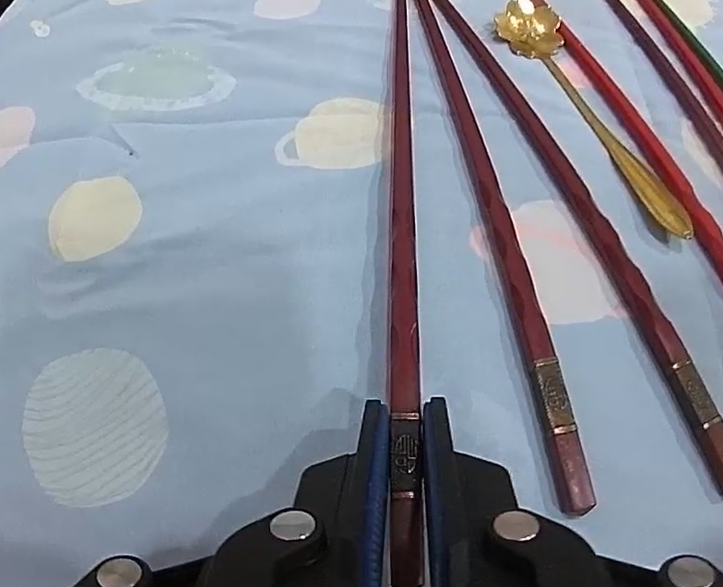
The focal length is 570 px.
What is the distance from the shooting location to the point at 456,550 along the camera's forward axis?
0.072 metres

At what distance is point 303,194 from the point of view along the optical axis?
173mm

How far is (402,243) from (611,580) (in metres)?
0.112

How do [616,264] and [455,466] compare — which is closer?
[455,466]

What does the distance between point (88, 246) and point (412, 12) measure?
15.8cm

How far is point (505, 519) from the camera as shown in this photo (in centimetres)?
7.5

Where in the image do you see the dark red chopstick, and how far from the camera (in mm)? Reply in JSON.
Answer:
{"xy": [401, 224], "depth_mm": 164}

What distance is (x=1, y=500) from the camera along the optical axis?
0.132 meters

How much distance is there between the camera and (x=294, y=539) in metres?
0.072

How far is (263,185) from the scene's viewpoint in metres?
0.176

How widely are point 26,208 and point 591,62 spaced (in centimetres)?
21.9

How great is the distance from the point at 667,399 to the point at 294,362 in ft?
0.329

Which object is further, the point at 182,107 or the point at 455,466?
the point at 182,107

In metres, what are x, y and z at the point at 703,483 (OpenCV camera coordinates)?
(0.088, 0.051, 0.122)

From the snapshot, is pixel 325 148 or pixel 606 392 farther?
pixel 325 148

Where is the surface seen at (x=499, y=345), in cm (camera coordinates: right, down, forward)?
(3.6, 1.4, 14.6)

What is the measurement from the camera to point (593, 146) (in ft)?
0.577

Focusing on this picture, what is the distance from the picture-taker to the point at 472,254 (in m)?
0.160
